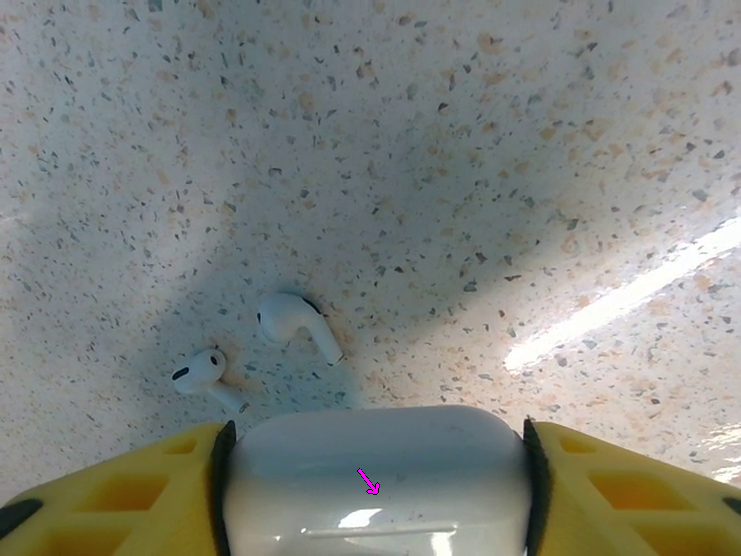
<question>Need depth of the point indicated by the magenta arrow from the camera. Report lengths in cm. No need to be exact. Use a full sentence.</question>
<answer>The range from the camera to the point indicated by the magenta arrow is 8 centimeters.</answer>
